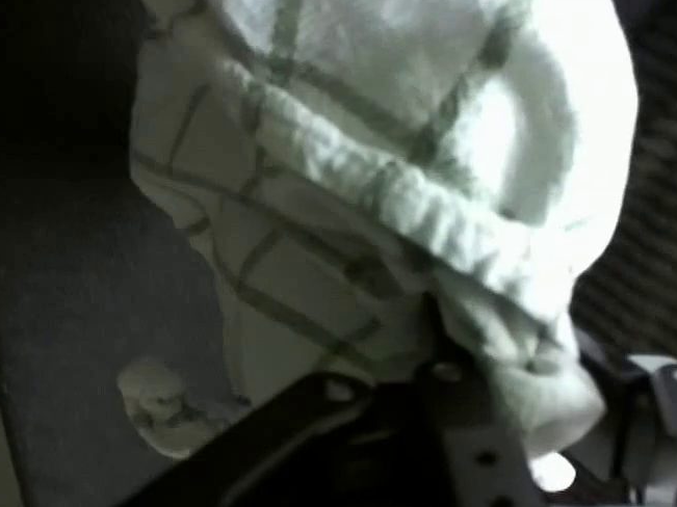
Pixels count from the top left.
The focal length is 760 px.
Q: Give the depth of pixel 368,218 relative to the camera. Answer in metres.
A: 0.127
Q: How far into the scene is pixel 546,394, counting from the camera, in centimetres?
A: 12.6
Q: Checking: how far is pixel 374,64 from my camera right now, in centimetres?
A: 12.6
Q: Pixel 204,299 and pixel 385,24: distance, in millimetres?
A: 332
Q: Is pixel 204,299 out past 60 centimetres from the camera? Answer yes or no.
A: No.
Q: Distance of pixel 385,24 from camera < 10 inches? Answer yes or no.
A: Yes.
